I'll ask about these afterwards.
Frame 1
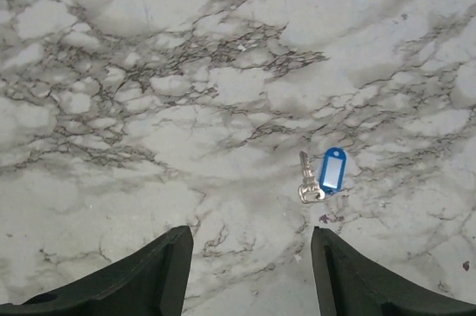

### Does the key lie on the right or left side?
right

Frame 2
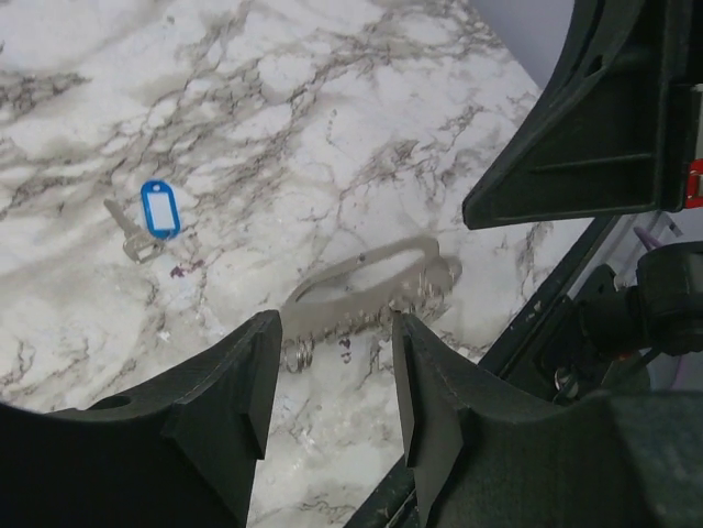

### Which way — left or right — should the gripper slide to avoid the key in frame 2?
right

